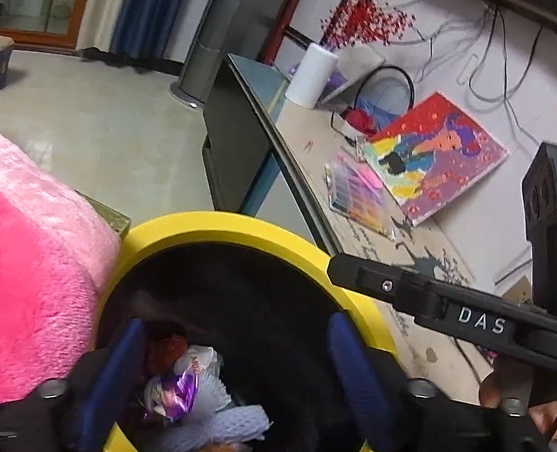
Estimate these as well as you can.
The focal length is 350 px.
Input: From where this photo was taken, how far away is pixel <489, 269>? A rough figure will do.
Output: 684 millimeters.
Input: For this photo, is pixel <269, 346> or pixel <21, 109> closer to the camera?
Output: Pixel <269, 346>.
Input: Please report the distance between the lens and pixel <76, 188>. A rough figure will do.
Output: 942 millimeters.
Input: What's the camera depth reading for pixel <105, 426>? A rough figure will do.
Output: 71 millimeters.
Input: pixel <230, 400> vs pixel <198, 63>, which is further away
Output: Pixel <198, 63>.
